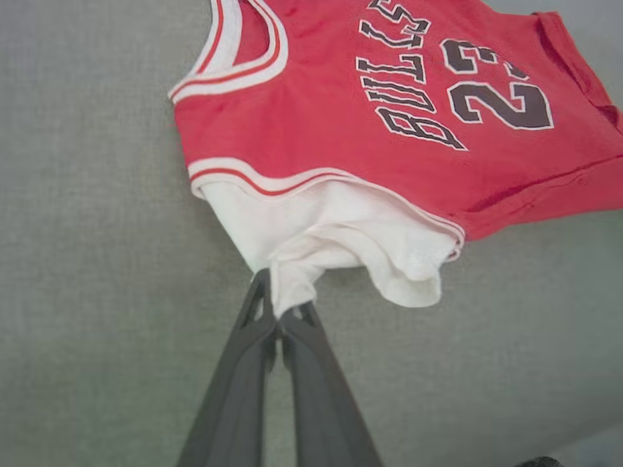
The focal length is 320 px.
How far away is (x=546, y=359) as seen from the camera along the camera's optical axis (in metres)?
0.22

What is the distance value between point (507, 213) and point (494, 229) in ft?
0.04

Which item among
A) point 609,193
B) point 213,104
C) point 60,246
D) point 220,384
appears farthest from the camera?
point 609,193

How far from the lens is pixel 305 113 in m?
0.21

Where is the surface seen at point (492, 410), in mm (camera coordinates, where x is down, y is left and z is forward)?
(113, -116, 202)

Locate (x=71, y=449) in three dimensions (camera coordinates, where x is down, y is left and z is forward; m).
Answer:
(0.102, 0.112, 0.130)

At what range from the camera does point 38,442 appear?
0.13 metres

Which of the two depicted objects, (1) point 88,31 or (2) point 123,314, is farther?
(1) point 88,31

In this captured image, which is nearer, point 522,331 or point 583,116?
point 522,331

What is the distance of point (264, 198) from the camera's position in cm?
16.4

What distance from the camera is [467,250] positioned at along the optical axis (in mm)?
227

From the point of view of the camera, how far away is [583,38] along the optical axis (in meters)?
0.45

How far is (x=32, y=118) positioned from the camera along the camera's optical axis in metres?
0.17

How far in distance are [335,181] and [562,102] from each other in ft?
0.84

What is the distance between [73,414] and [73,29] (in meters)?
0.24

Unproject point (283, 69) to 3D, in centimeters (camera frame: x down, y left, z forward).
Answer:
(-11.5, 2.0, 22.5)

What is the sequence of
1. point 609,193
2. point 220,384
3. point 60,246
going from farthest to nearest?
1. point 609,193
2. point 60,246
3. point 220,384

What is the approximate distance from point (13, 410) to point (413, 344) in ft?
0.70

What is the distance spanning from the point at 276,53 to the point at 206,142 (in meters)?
0.10

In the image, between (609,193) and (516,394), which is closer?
(516,394)

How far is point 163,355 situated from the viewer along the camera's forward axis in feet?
0.50

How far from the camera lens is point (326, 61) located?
0.24 m

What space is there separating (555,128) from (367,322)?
0.796 ft
